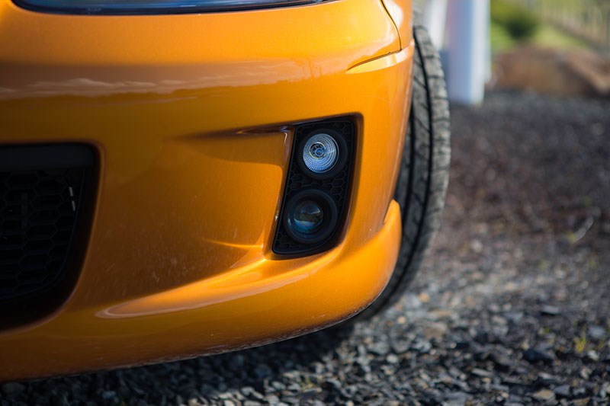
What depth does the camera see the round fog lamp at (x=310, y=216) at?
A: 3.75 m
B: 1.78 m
B: 1.78 m
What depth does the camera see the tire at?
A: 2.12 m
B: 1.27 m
A: 2.12 m
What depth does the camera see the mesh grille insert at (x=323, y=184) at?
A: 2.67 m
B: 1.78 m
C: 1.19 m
B: 1.78 m
